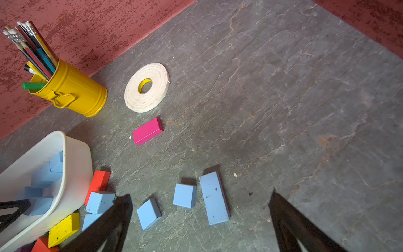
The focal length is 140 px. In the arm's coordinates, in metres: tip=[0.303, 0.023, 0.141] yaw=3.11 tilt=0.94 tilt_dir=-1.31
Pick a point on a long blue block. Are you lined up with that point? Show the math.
Long blue block: at (215, 198)
Spot straight below the gripper: (232, 197)
Error right in the picture ≈ -0.022 m
Error up in the picture ≈ -0.002 m
Picture right, in the arm's axes = (cos(yaw), sin(yaw)) = (cos(3.11), sin(3.11)) = (-1.000, 0.032)
Picture up, in the arm's axes = (-sin(yaw), cos(yaw)) = (-0.032, -1.000)
Move = error right × picture right + error up × picture up = -0.022 × (-1.000, 0.032) + (-0.002) × (-0.032, -1.000) = (0.022, 0.001) m
New position = tip + move = (0.303, 0.023) + (0.022, 0.001) = (0.325, 0.024) m
Length of the move = √(0.022² + 0.001²) = 0.022 m
Lined up (within 0.02 m)? 0.022 ≥ 0.02, so no
